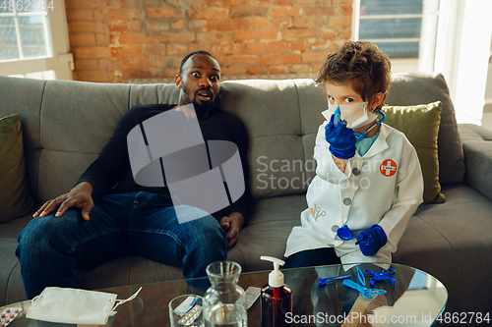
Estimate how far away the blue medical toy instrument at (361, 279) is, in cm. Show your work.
Edge pixels: (356, 266), (386, 292)
Real size ≈ 10.7 cm
Size in the image = √((386 − 356)² + (292 − 266)²) = 40 px
Focal length ≈ 380 px
Depth = focal length × real size / size in the image = 380 × 10.7 / 40 = 101.6 cm
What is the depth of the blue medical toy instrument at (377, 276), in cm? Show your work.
Edge pixels: (363, 272), (395, 272)
Real size ≈ 8.9 cm
Size in the image = 395 − 363 = 32 px
Depth = focal length × real size / size in the image = 380 × 8.9 / 32 = 105.7 cm
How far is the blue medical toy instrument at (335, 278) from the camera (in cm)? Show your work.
Edge pixels: (318, 283), (350, 274)
Real size ≈ 9.5 cm
Size in the image = √((350 − 318)² + (283 − 274)²) = 33 px
Depth = focal length × real size / size in the image = 380 × 9.5 / 33 = 109.4 cm
